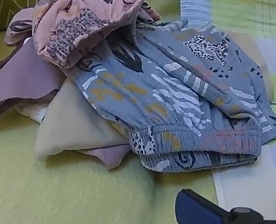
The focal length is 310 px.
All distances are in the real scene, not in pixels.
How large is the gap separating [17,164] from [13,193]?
0.115 feet

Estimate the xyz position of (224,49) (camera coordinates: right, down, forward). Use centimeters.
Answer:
(11.6, -8.1, 39.1)

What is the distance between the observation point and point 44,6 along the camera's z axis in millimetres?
328

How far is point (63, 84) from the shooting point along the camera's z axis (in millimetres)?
308

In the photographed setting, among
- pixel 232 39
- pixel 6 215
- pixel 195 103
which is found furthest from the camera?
pixel 232 39

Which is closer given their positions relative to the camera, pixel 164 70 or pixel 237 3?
pixel 164 70

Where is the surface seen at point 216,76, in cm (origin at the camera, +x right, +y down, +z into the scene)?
(8.7, -3.8, 33.1)

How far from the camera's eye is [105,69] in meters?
0.296

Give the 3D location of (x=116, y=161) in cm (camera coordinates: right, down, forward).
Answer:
(-2.0, 4.6, 28.9)

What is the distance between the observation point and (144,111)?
0.882 ft

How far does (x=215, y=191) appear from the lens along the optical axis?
27.6cm

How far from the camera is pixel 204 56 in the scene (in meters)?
0.370

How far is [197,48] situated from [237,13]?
245 mm

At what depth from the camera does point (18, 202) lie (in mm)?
250

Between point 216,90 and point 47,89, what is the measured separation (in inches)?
6.80

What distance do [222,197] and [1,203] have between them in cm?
20.0

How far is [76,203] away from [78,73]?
12.6 centimetres

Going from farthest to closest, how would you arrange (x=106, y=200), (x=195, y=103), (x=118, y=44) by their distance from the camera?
1. (x=118, y=44)
2. (x=195, y=103)
3. (x=106, y=200)

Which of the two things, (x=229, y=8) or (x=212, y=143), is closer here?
(x=212, y=143)

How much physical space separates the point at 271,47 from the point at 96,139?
1.325 feet

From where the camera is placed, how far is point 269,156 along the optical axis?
0.308m

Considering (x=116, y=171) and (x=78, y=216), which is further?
(x=116, y=171)

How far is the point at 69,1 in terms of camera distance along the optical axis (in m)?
0.322
